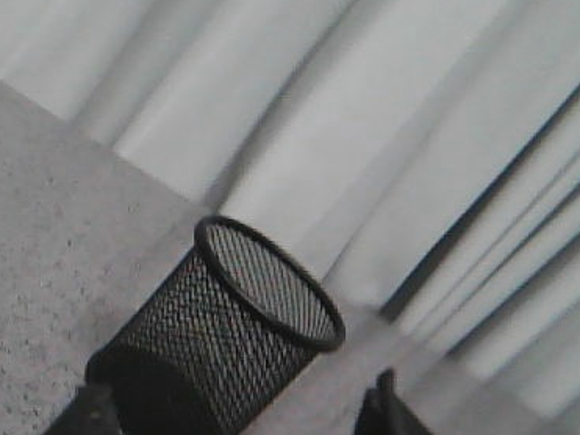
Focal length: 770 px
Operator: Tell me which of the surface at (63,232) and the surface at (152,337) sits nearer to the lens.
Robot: the surface at (152,337)
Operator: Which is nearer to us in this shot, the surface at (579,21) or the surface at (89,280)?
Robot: It looks like the surface at (89,280) is nearer.
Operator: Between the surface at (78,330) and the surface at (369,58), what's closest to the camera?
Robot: Going with the surface at (78,330).
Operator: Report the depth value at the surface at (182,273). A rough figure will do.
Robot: The depth is 35 centimeters.
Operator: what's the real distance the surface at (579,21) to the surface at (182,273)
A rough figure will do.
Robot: Straight line: 52 centimeters.
